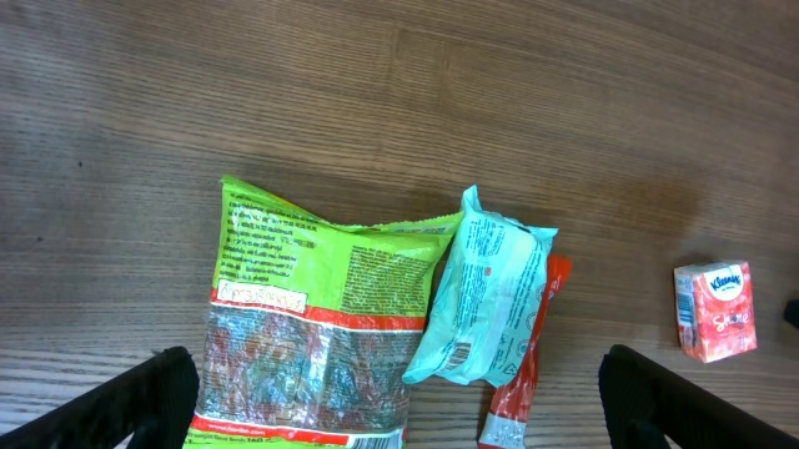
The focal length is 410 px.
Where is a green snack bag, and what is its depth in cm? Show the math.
Position in the image: (320, 293)
Edge pixels: (211, 312), (419, 342)
Span in the image = √((419 - 211)² + (342 - 312)²) = 210 px
True span ≈ 12.2 cm
Distance = focal length · true span / span in the image = 410 · 12.2 / 210 = 23.8 cm
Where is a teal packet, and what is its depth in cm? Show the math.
Position in the image: (472, 348)
Edge pixels: (458, 381), (512, 218)
Span in the image = √((512 - 458)² + (381 - 218)²) = 172 px
True span ≈ 10.9 cm
Distance = focal length · true span / span in the image = 410 · 10.9 / 172 = 26.0 cm
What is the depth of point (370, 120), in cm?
26.2
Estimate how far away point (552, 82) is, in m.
0.297
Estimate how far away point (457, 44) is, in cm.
27.6
